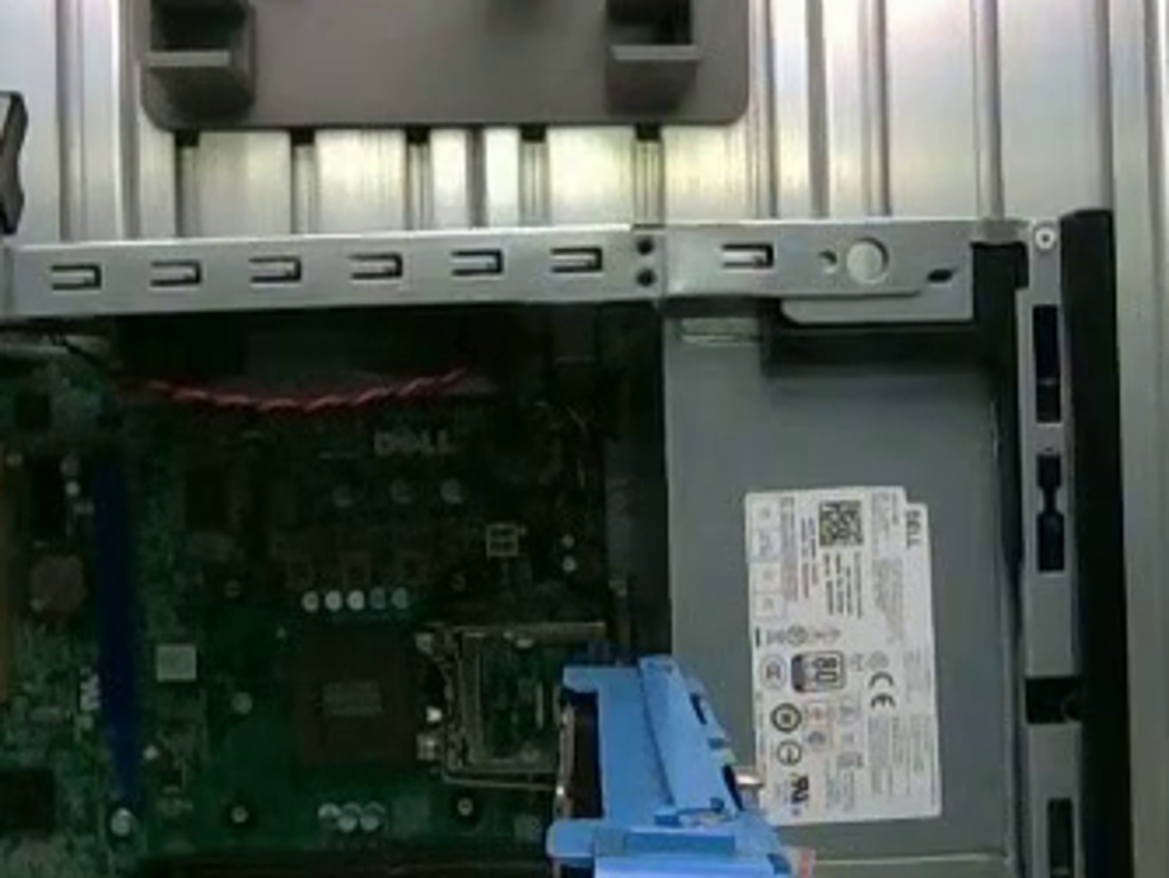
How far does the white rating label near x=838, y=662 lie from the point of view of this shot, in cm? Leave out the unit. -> 32
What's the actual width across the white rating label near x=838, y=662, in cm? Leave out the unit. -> 4
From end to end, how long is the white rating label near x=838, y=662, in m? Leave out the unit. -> 0.08
